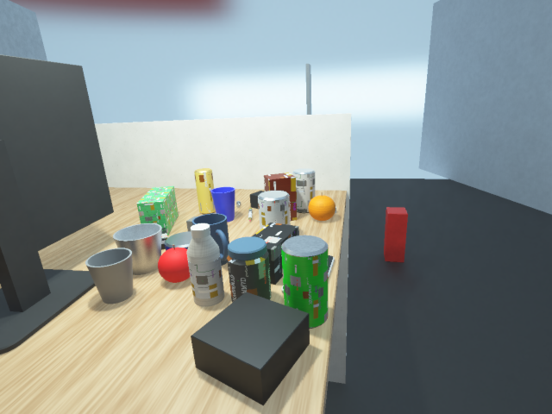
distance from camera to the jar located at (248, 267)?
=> 0.482 m
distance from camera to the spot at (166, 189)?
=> 0.911 m
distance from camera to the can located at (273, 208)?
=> 0.720 m
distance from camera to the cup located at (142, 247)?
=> 0.614 m
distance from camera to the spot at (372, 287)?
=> 2.139 m
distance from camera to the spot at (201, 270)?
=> 0.505 m
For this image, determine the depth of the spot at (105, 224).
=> 0.933 m
